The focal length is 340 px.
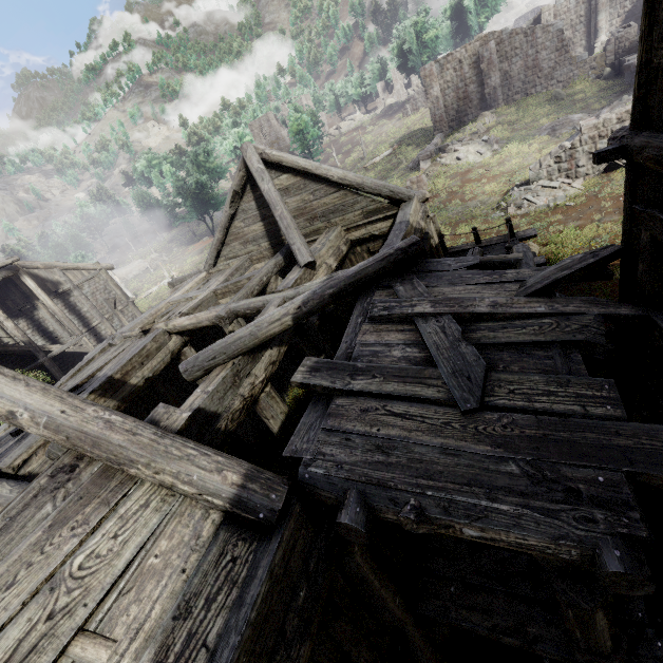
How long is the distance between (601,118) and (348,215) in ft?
45.1

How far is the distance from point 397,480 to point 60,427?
314 centimetres

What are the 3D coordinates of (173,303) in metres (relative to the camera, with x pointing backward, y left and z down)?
(-11.89, 5.57, -1.00)

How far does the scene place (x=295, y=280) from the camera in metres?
8.19

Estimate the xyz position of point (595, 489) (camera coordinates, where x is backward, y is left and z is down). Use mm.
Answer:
(-2604, -2024, 1205)

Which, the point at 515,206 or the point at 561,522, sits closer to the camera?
the point at 561,522

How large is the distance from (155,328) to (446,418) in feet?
29.5

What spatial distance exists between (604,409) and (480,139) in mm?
28538

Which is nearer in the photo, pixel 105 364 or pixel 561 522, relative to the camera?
pixel 561 522

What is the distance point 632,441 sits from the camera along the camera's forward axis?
2.82 m

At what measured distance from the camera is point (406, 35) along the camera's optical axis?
53.4 meters

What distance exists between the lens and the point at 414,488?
2916 mm

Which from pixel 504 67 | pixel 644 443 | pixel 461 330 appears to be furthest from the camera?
pixel 504 67

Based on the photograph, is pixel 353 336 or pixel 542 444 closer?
pixel 542 444

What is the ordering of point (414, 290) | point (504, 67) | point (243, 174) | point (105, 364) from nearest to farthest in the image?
point (414, 290) < point (105, 364) < point (243, 174) < point (504, 67)

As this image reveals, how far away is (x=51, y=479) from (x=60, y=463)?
6.3 inches

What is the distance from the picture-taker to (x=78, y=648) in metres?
2.30

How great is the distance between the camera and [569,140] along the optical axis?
1639 centimetres

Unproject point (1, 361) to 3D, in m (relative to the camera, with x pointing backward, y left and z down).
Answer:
(-19.76, 19.38, 1.75)

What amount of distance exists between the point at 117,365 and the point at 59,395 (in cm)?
549

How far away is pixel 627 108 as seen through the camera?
14833 mm

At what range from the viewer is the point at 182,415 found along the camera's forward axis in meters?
3.81

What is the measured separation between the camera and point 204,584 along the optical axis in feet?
8.56
